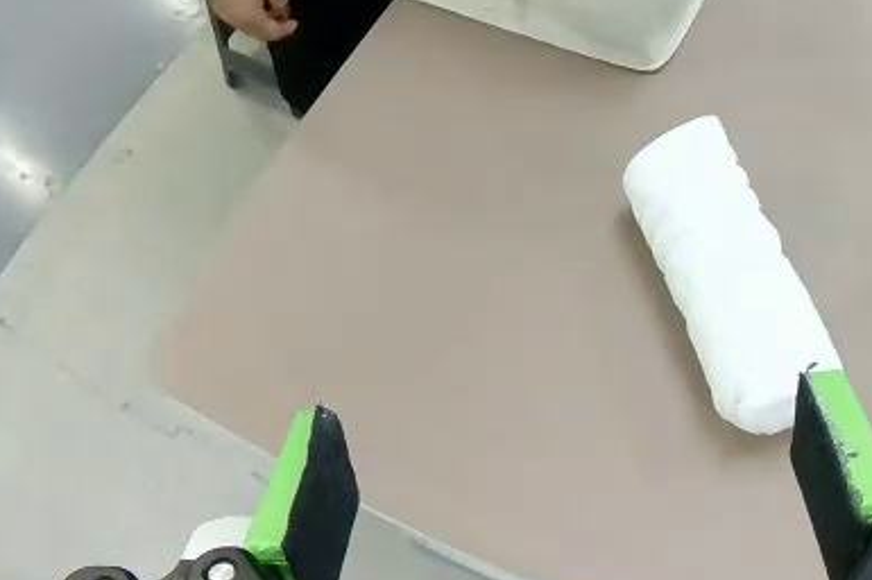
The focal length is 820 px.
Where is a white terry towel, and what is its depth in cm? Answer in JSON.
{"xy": [755, 327], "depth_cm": 49.2}
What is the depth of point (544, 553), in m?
0.487
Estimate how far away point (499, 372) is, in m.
0.564
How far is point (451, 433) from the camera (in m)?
0.540
